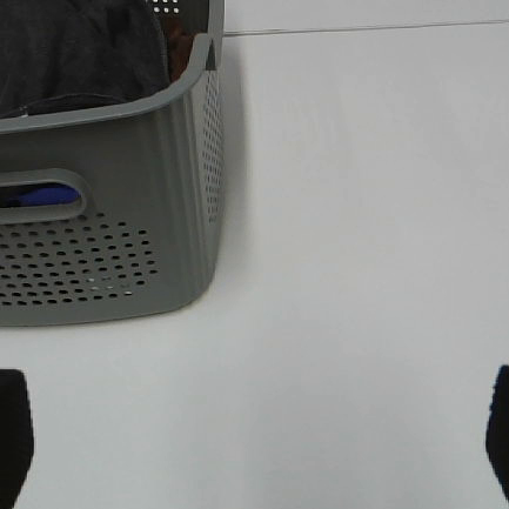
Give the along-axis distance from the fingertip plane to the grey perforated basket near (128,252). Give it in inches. Around 9.8 in to go.
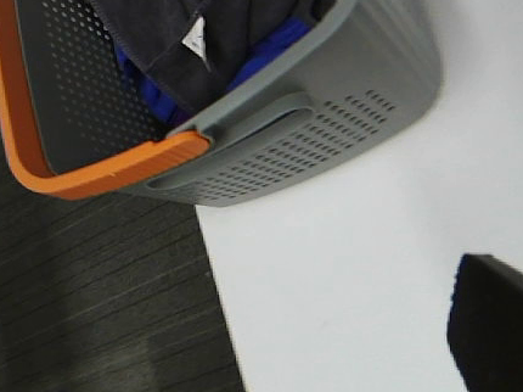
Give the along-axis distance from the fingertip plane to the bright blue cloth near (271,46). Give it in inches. Around 13.3 in to go.
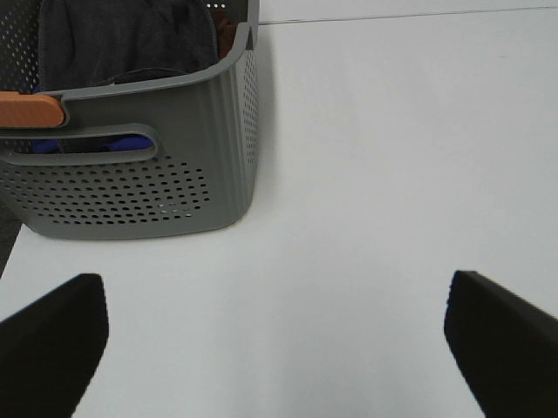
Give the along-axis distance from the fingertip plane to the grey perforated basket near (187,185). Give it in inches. Around 9.9 in to go.
